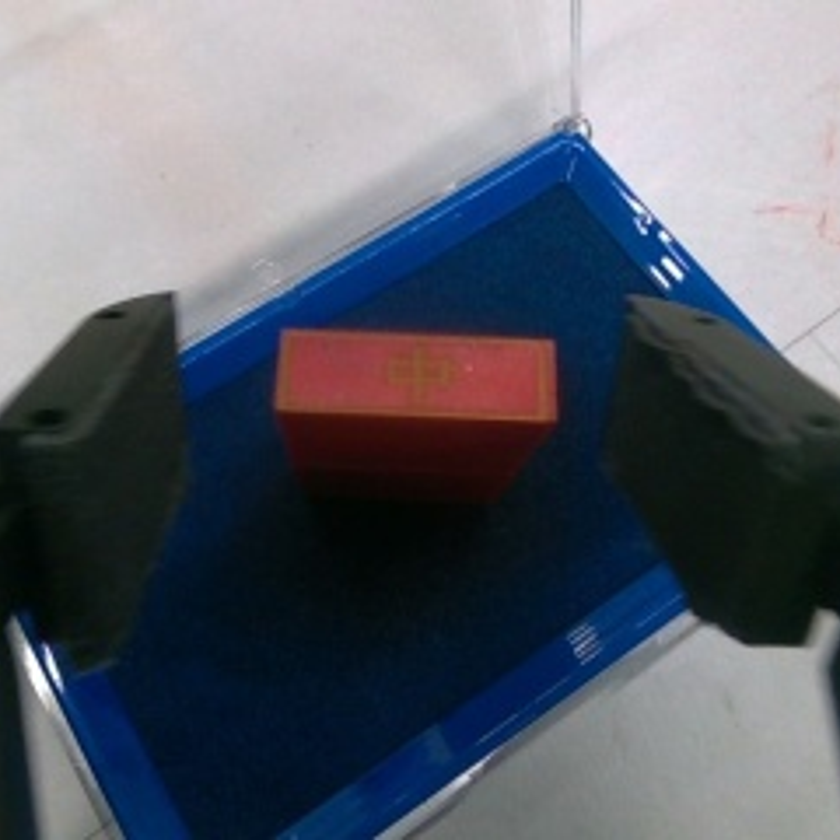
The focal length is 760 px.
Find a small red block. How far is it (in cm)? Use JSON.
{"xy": [418, 407], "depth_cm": 9.3}
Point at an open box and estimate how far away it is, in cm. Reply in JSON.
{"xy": [358, 684], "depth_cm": 11.8}
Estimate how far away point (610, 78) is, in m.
0.17
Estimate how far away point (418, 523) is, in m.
0.13
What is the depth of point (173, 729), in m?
0.12
